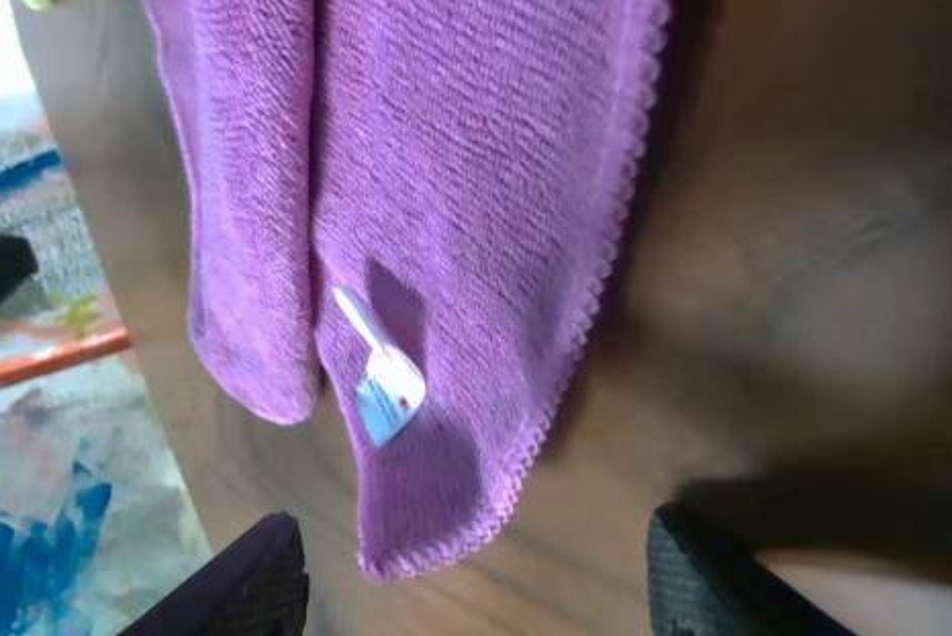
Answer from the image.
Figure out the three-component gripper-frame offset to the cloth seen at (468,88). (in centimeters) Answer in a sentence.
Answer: For the tool tip to get to the cloth seen at (468,88), move it 0.0 cm to the right, 6.1 cm up and 2.6 cm forward.
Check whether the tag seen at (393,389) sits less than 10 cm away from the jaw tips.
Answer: Yes
